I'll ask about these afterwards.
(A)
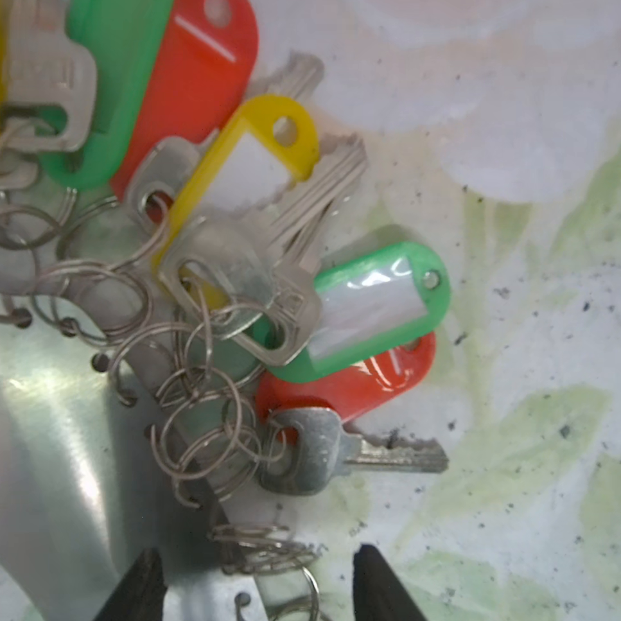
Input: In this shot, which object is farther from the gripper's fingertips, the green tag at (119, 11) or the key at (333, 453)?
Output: green tag
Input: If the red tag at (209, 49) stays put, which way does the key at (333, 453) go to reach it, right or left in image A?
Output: left
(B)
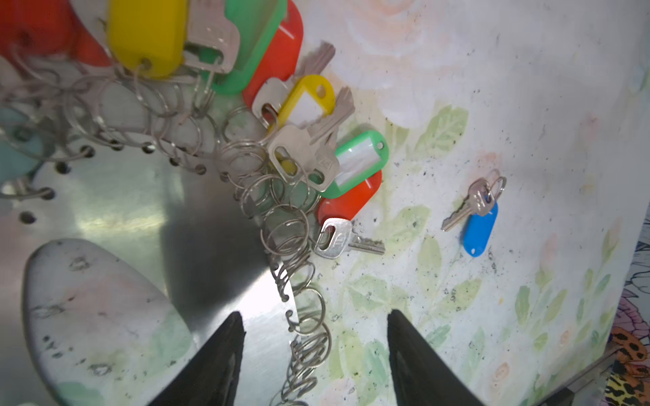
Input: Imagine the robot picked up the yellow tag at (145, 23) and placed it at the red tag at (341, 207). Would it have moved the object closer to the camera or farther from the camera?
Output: farther
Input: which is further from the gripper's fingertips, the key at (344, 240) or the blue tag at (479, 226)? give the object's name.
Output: blue tag
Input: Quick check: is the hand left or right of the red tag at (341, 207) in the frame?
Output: left
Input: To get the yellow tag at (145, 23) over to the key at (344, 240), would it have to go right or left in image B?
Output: right
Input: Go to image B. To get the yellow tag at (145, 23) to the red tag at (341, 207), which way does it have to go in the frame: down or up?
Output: down
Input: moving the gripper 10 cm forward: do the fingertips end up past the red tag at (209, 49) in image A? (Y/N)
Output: Y.
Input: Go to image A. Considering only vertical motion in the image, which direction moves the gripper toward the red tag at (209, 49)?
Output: up
